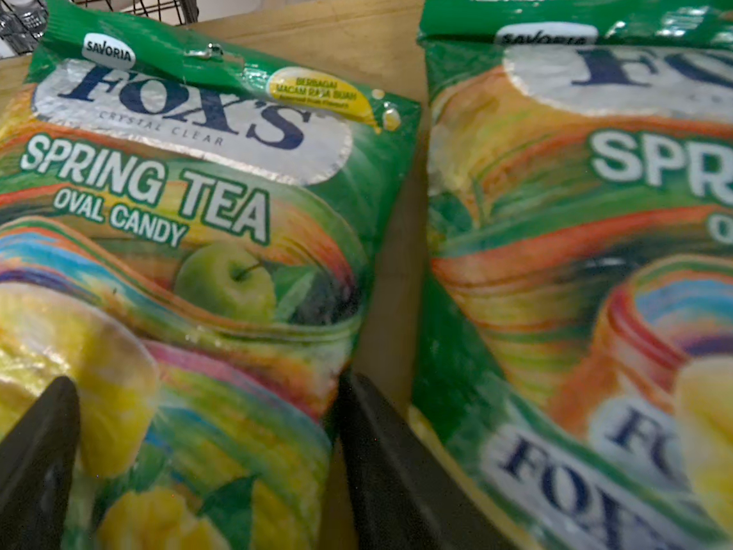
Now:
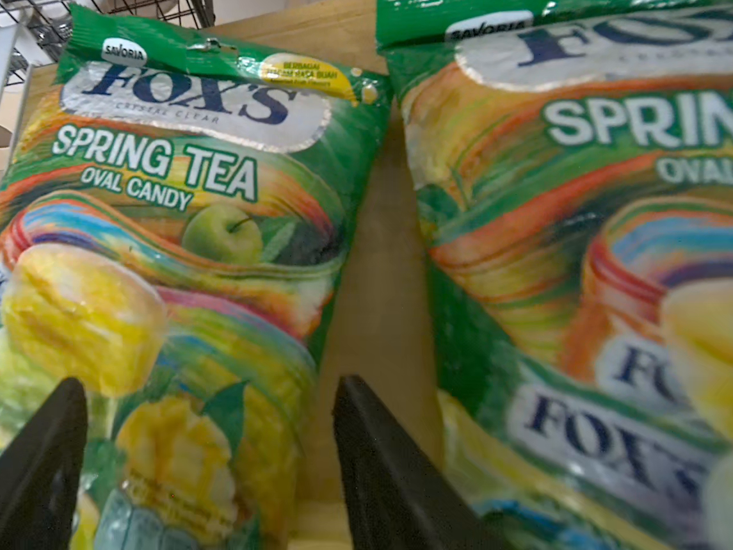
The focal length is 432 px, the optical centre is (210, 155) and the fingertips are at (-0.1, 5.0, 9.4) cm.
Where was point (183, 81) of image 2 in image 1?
[179, 91]
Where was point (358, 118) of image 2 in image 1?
[382, 147]
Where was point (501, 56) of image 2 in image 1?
[554, 69]
